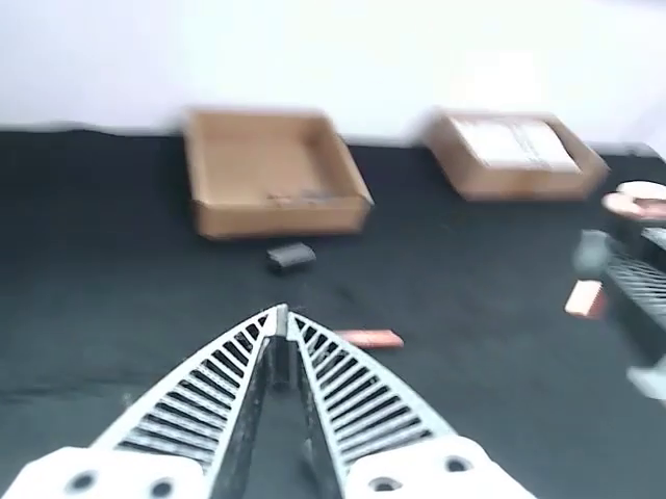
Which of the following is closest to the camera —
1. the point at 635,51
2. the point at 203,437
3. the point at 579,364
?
the point at 203,437

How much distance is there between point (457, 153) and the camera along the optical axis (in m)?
0.585

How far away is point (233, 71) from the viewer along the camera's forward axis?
48.1 cm

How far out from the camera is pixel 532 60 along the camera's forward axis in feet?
1.877

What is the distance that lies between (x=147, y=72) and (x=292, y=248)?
0.733ft

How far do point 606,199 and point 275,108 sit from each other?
0.475 meters

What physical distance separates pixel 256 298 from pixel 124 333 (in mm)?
104

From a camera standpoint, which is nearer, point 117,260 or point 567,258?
point 117,260

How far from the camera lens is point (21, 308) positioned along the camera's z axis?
0.338 m

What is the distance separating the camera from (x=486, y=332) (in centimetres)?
43.4

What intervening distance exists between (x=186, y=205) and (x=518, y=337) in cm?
33.5

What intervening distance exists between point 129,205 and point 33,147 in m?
0.115

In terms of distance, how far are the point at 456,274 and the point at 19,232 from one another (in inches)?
15.44

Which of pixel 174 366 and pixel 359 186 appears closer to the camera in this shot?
pixel 174 366

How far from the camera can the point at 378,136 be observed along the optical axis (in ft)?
1.940

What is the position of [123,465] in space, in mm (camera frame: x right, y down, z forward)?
(-30, 33, 70)

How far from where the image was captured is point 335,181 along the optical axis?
1.665ft

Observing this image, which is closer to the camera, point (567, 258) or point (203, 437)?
point (203, 437)

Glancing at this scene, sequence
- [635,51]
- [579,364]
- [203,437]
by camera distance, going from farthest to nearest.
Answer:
[635,51] → [579,364] → [203,437]

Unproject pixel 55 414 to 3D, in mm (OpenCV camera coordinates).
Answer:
(-167, 108, 295)

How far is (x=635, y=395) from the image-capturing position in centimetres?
42.6

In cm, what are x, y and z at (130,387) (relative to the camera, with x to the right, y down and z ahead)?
(-13.0, 9.8, 31.8)

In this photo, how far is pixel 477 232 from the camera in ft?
1.754
